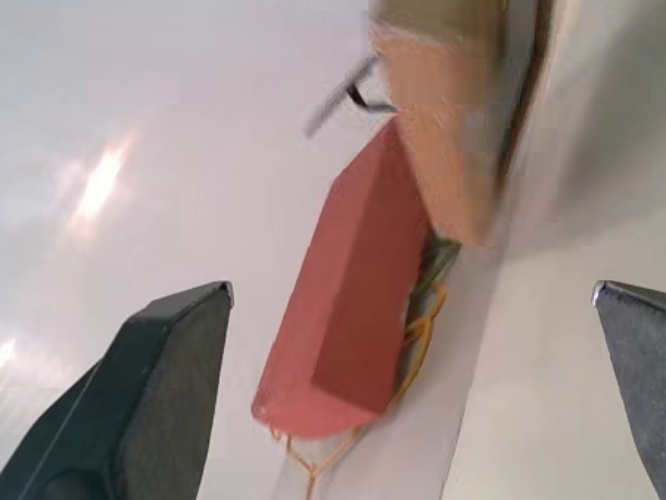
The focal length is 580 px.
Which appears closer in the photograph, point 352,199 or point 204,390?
point 204,390

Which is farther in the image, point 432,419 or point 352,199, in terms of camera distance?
point 352,199

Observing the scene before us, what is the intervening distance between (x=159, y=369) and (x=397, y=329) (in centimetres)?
27.7

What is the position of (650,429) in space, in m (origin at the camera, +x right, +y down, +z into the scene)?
(0.048, 0.027, 0.083)

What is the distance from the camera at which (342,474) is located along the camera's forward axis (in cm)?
33.4

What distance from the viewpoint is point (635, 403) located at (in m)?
0.088

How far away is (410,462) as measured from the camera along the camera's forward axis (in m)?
0.257

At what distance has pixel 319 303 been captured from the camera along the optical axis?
1.138ft

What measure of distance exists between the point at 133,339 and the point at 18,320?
0.592m

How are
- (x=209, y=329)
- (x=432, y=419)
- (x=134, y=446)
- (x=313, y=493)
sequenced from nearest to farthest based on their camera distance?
(x=134, y=446) → (x=209, y=329) → (x=432, y=419) → (x=313, y=493)

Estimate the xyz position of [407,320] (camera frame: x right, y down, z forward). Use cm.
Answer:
(4.5, 4.3, 34.9)

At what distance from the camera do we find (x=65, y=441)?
63 millimetres

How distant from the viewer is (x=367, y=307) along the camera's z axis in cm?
33.5

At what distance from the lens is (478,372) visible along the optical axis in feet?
0.783

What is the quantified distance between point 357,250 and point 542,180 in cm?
11.8

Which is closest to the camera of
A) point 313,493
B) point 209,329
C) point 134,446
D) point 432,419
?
point 134,446

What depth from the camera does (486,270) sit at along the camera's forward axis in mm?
279

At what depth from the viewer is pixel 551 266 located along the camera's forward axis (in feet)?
0.736

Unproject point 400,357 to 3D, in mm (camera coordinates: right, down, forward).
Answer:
(39, 63, 335)

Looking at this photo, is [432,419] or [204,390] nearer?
[204,390]
